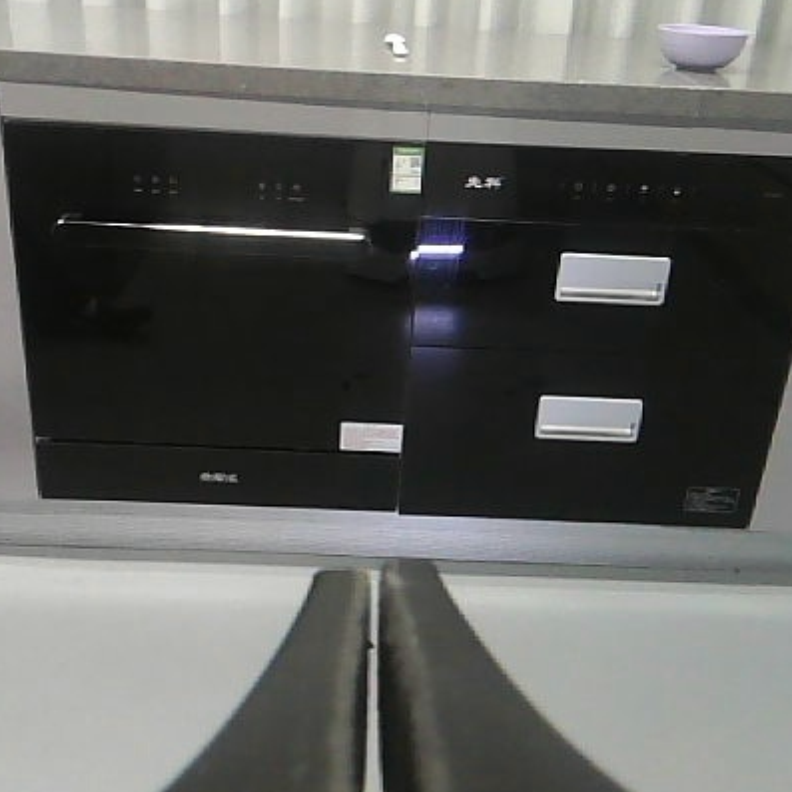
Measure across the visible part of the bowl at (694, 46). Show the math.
Real span ≈ 11.5 cm
Opposite edges: (661, 46), (743, 46)
Span in pixels = 743 - 661 = 82 px
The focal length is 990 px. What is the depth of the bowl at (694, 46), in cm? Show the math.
Distance = focal length × real span / span in pixels = 990 × 11.5 / 82 = 138.8 cm
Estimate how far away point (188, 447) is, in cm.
159.4
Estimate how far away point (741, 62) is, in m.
1.618
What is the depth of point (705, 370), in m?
1.547
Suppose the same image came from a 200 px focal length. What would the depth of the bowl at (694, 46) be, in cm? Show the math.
Distance = focal length × real span / span in pixels = 200 × 11.5 / 82 = 28.0 cm
